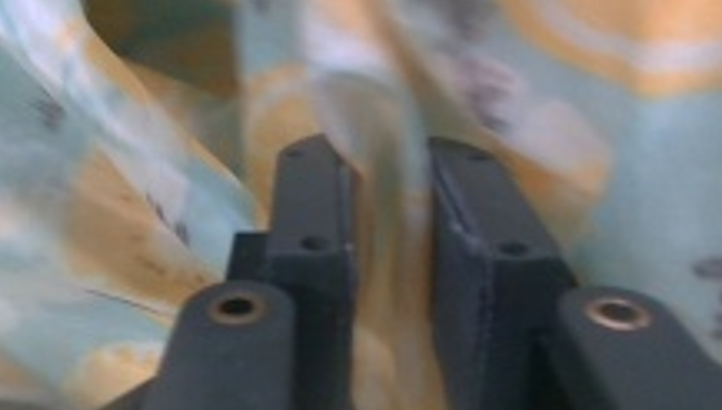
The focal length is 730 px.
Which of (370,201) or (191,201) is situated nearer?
(370,201)

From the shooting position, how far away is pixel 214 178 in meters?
0.124

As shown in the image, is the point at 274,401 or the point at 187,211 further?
the point at 187,211

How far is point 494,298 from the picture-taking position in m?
0.074

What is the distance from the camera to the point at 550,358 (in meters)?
0.072

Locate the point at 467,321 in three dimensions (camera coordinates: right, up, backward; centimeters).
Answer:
(1.1, -1.2, -8.0)

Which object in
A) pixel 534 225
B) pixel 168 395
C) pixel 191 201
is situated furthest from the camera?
pixel 191 201

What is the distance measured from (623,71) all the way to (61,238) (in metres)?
0.111

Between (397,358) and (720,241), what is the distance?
0.043 meters

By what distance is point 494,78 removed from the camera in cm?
9.6

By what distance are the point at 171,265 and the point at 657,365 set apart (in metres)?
0.099

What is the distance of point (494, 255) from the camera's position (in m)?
0.074

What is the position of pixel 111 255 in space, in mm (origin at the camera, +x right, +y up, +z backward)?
(-51, -10, -145)

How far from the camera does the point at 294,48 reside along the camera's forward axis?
102 millimetres

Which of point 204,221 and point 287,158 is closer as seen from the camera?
point 287,158

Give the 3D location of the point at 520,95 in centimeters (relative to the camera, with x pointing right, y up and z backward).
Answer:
(2.1, 1.5, -9.6)

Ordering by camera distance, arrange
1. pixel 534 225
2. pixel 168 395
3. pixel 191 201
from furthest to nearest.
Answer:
pixel 191 201, pixel 534 225, pixel 168 395

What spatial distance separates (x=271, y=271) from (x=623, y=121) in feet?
0.163

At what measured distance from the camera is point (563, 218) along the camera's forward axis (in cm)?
9.7

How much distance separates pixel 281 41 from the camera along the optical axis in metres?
0.106

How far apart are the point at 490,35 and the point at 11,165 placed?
10.3 cm

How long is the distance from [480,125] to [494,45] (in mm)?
11

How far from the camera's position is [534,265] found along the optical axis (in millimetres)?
74
